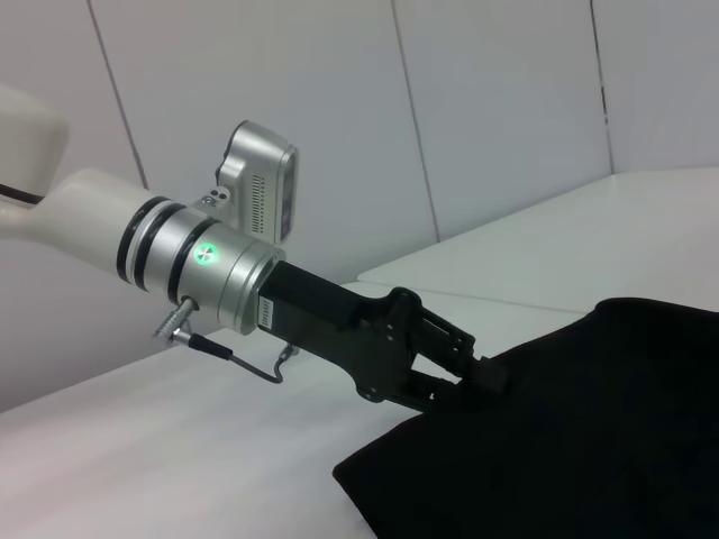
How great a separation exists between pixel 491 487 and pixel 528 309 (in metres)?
0.29

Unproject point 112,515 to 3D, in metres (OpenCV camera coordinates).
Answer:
(-0.163, 0.157, 0.441)

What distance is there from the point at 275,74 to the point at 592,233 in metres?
0.45

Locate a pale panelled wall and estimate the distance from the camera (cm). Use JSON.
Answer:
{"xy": [506, 113], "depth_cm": 105.6}

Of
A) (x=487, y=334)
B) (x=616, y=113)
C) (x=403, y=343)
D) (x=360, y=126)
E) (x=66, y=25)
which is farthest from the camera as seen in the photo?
(x=616, y=113)

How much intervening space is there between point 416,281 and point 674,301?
323mm

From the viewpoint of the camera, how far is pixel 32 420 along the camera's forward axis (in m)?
0.66

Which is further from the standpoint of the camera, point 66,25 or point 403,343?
point 66,25

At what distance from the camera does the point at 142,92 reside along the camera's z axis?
800 millimetres

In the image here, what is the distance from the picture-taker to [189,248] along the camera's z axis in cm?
40.4

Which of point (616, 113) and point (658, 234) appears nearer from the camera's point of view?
point (658, 234)

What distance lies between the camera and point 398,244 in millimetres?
991

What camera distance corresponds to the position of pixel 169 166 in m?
0.82

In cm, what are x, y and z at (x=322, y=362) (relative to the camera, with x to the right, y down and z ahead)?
(-4.0, 8.3, 62.1)

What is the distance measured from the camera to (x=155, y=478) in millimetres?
478

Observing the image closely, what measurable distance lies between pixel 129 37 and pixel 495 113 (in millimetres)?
537

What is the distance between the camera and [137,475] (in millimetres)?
489

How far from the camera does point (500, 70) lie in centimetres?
104.0
